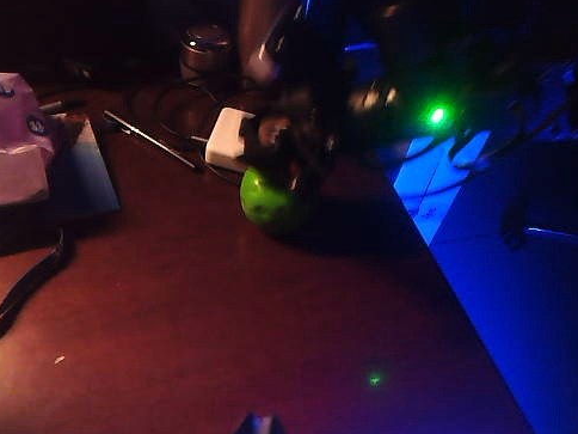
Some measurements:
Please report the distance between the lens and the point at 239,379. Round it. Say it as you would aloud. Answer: Forty-seven centimetres
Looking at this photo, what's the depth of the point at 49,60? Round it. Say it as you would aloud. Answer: Sixty-nine centimetres
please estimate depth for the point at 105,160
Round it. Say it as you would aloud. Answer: Sixty-two centimetres
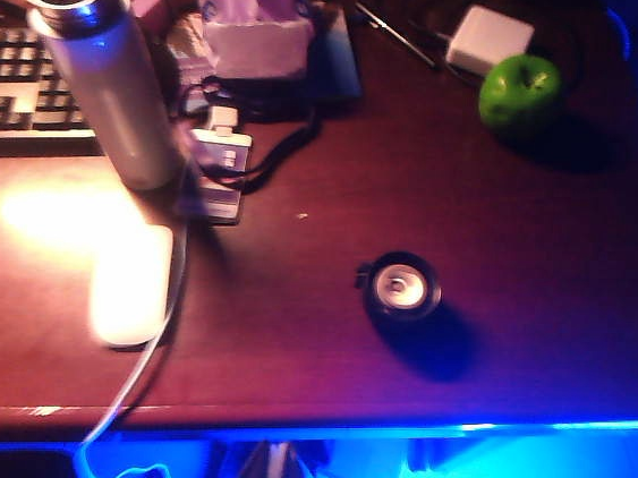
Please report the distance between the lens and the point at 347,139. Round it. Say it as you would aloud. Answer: Fifty-four centimetres
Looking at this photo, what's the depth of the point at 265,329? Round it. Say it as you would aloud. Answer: Forty-four centimetres
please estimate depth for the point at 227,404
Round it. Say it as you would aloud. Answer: Forty-one centimetres
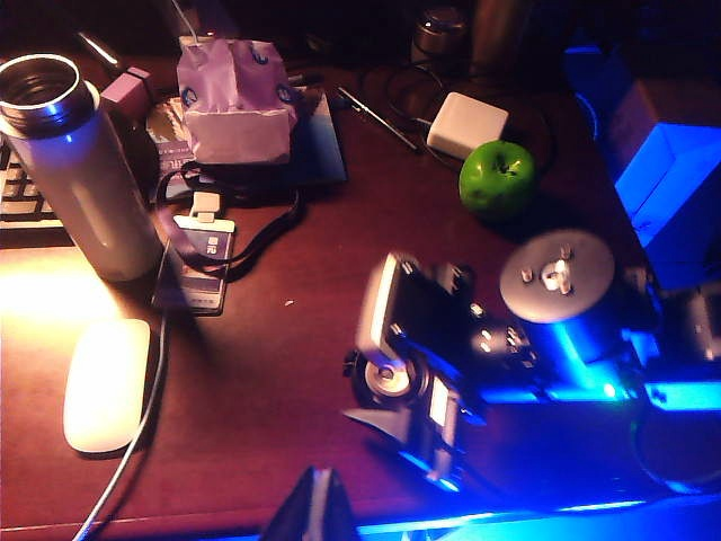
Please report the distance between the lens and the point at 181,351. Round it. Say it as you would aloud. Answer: Forty-five centimetres
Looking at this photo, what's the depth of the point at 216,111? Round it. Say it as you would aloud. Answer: Forty-nine centimetres
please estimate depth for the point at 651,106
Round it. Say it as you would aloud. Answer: Sixty-five centimetres
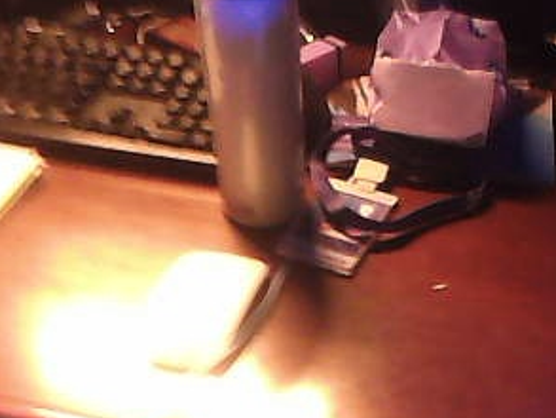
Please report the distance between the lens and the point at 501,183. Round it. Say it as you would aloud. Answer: Seventy centimetres
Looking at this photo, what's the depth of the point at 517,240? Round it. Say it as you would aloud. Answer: Sixty-four centimetres
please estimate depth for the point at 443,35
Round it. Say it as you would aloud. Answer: Seventy-one centimetres
